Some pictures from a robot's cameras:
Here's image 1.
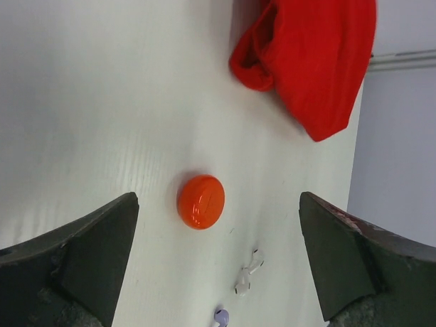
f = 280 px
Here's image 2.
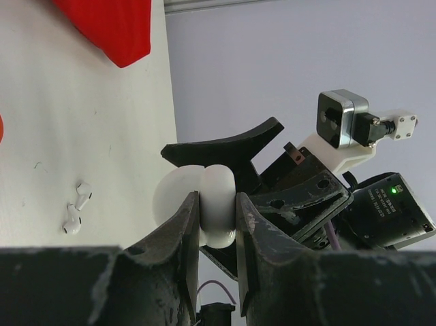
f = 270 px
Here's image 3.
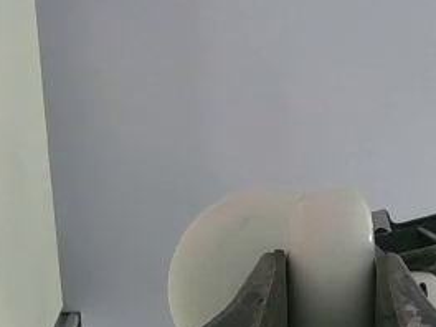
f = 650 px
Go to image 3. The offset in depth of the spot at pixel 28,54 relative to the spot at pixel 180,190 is -15.4 centimeters.
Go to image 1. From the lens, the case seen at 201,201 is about 23.3 centimeters away.
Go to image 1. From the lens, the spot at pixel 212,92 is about 25.7 centimeters away.
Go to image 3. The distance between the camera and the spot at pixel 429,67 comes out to 77.1 centimeters.
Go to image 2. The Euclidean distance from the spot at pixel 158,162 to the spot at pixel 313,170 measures 44.1 centimeters.
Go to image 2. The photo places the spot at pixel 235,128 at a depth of 79.3 centimeters.
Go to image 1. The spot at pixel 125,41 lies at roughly 18.4 centimeters from the camera.
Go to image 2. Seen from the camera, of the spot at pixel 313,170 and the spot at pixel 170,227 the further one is the spot at pixel 313,170.
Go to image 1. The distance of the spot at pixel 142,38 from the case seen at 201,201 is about 13.2 centimeters.
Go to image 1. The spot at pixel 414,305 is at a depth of 6.2 centimeters.
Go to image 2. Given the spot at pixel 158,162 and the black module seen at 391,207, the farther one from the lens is the spot at pixel 158,162.
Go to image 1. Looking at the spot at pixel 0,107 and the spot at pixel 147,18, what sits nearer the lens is the spot at pixel 0,107.
